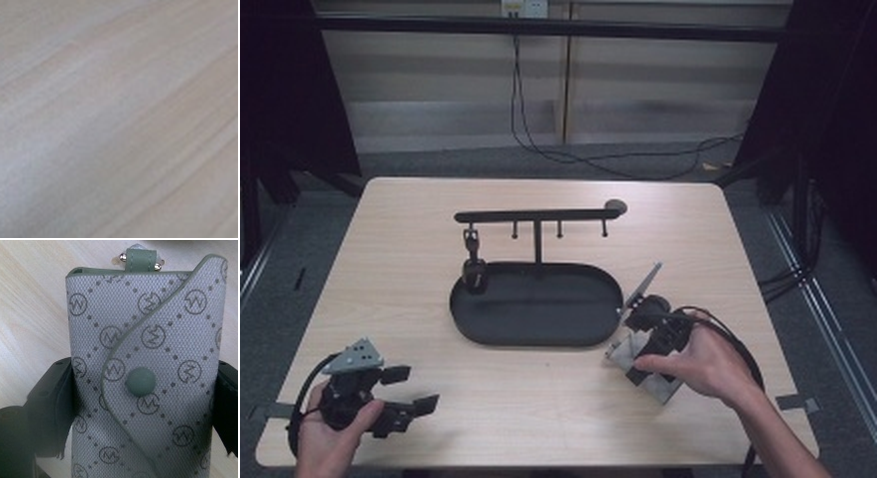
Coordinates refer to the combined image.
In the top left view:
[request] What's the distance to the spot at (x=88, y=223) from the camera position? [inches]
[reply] 6.0 in
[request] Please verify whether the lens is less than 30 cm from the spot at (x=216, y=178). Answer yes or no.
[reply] Yes
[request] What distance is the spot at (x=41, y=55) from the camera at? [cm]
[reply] 17.9 cm
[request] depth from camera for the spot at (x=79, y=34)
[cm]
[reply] 18.9 cm
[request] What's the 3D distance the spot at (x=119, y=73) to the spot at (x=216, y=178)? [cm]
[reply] 5.2 cm
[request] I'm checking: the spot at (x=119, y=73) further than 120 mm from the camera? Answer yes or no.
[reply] Yes
